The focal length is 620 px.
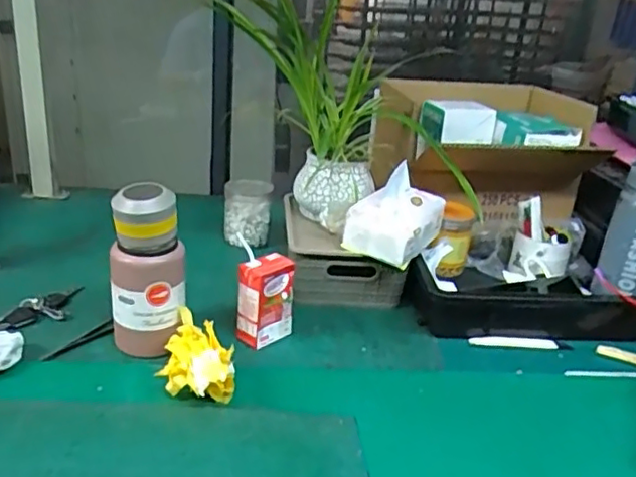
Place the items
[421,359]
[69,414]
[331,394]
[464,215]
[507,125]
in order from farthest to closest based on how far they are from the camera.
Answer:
[507,125] → [464,215] → [421,359] → [331,394] → [69,414]

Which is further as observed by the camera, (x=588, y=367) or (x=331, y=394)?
(x=588, y=367)

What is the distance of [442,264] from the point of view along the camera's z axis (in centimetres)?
98.3

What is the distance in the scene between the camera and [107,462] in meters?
0.583

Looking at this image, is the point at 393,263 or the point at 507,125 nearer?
the point at 393,263

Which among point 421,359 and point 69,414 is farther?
point 421,359

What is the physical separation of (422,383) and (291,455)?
20.4cm

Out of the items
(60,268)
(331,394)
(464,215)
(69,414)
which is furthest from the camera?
(464,215)

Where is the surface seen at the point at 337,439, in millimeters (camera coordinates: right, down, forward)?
(20, 208, 645)

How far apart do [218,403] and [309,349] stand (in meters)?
0.156

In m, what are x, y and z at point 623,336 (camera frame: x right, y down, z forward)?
(0.420, 0.135, 0.881)

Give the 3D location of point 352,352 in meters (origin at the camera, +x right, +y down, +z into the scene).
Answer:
(0.044, 0.145, 0.793)

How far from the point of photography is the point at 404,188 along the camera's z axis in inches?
34.47

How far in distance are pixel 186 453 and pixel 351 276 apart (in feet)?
1.214

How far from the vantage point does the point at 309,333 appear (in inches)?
32.54

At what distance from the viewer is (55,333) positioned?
76.0 cm

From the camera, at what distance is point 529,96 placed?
4.088 feet

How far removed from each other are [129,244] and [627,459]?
58.5 cm

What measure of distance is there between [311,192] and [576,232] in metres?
0.464

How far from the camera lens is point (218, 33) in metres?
1.086

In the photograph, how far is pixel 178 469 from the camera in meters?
0.583

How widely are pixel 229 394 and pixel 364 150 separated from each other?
44.0 centimetres

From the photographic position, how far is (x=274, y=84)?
239.7 cm
